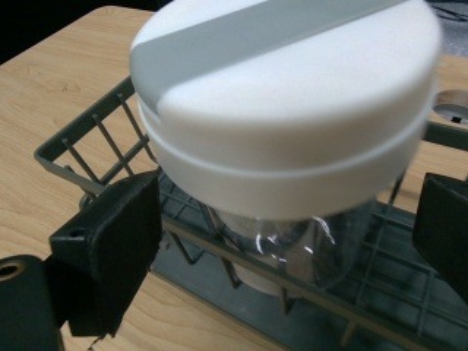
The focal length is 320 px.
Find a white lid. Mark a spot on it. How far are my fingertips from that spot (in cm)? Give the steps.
Where the fingertips would meet: at (280, 199), depth ≈ 11.2 cm
White lid: at (284, 135), depth ≈ 6.2 cm
Ahead = object depth − fingertip depth = 6.2 − 11.2 = -5.0 cm
Right of the fingertips ≈ -0.3 cm
Down from the fingertips ≈ -1.6 cm
Straight-line distance = √(ahead² + right² + down²) = √((-5.0)² + (-0.3)² + (-1.6)²) = 5.3 cm
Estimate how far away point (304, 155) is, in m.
0.07
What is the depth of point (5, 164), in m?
0.30
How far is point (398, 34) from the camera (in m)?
0.07
